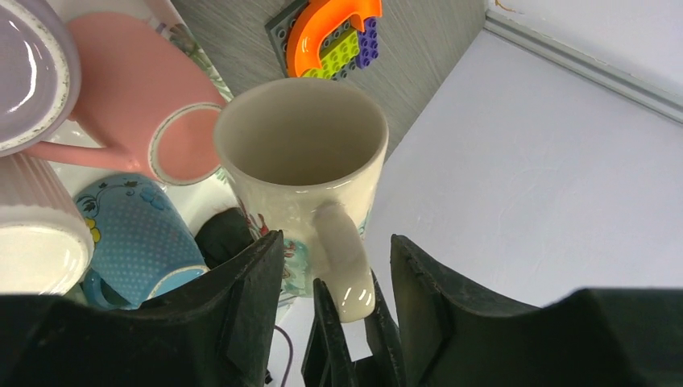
Is the mug near (x=150, y=102) right of the gripper or left of it?
(1) left
(2) right
Answer: 1
Figure out the distance from the fingertips to the handle near (x=347, y=276).
Answer: 2 cm.
how far ahead of the gripper tips is the mug near (x=150, y=102) along its axis
(1) 14 cm
(2) 7 cm
(3) 29 cm
Answer: 2
